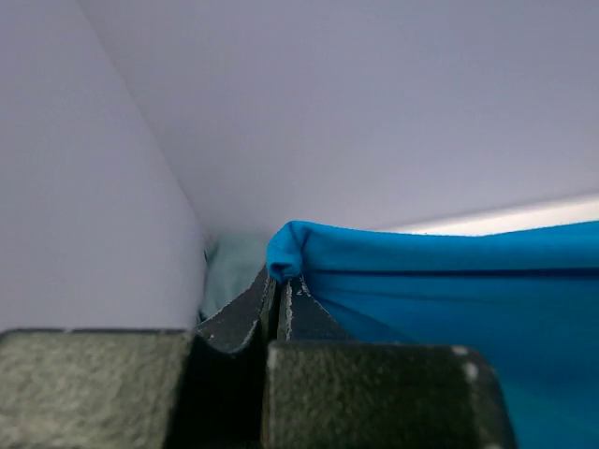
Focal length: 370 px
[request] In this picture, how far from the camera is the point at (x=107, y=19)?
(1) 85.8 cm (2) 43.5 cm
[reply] (2) 43.5 cm
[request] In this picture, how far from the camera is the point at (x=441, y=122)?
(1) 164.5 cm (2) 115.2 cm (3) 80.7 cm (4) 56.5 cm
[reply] (4) 56.5 cm
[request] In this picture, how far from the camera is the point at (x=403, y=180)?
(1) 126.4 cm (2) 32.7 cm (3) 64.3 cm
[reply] (3) 64.3 cm
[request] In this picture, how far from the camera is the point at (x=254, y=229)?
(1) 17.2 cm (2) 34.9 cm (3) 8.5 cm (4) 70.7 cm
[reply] (4) 70.7 cm
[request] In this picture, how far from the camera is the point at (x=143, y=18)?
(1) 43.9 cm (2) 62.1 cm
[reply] (1) 43.9 cm
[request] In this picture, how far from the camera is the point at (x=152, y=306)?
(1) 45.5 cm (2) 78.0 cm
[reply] (1) 45.5 cm
